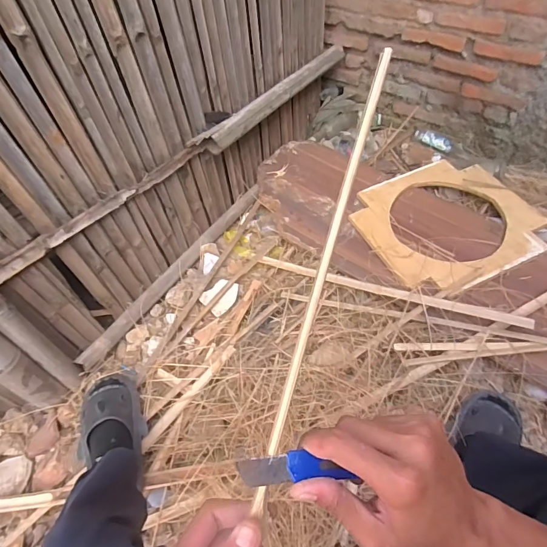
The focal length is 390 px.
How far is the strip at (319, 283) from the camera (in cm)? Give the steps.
Opposite edges: (387, 47), (254, 517)
True span ≈ 34.0 cm
Apparent span = √((387 - 254)² + (517 - 47)²) = 488 px
Depth = focal length × true span / apparent span = 390 × 34.0 / 488 = 27.2 cm
